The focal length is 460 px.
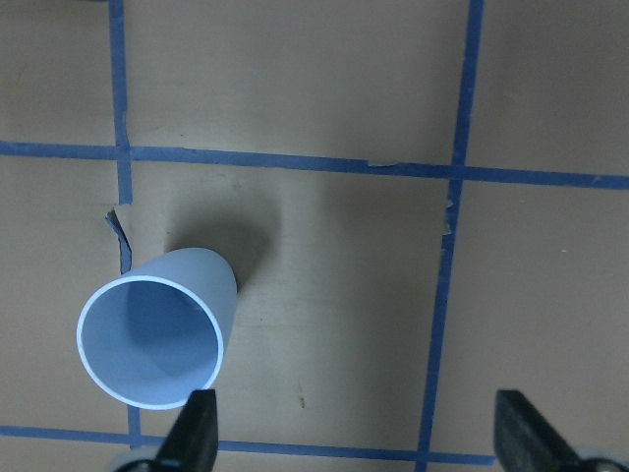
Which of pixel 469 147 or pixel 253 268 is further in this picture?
pixel 253 268

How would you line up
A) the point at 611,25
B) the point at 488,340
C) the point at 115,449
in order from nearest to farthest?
the point at 611,25 → the point at 488,340 → the point at 115,449

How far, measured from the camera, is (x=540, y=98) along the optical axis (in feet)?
1.031

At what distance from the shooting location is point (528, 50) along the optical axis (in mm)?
307

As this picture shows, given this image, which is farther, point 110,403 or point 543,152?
point 110,403

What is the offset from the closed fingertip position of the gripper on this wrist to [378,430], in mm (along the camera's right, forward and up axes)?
(39, 216, -101)

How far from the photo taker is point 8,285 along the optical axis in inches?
13.74

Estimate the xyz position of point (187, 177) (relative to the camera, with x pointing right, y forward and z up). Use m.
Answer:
(-0.094, 0.329, 0.043)

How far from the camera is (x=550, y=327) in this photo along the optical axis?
354 mm

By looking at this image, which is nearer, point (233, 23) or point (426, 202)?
point (233, 23)

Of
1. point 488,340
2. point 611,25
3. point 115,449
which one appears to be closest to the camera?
point 611,25

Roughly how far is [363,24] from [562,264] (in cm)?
22.6

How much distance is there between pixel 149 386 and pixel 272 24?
0.243m

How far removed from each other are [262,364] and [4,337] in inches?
8.10

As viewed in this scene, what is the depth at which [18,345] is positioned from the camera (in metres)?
0.361

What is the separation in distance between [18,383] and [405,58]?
0.392 meters

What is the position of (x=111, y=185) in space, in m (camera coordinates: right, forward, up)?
(-0.149, 0.330, 0.038)

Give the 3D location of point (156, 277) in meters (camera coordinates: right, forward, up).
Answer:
(-0.085, 0.241, -0.021)

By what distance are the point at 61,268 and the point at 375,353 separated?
0.821 feet

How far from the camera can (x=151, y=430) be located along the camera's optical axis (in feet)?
1.242

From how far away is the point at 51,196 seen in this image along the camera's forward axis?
0.332 m

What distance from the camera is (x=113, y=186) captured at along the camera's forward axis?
1.084ft

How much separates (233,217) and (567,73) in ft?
0.832

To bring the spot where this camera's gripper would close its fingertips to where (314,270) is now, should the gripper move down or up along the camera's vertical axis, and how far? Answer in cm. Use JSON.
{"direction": "up", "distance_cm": 3.2}

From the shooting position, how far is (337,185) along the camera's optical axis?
329mm

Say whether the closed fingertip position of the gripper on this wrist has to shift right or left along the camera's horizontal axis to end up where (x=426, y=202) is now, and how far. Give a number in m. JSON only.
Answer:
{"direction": "right", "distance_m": 0.067}

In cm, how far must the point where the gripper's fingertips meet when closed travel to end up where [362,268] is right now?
18.8
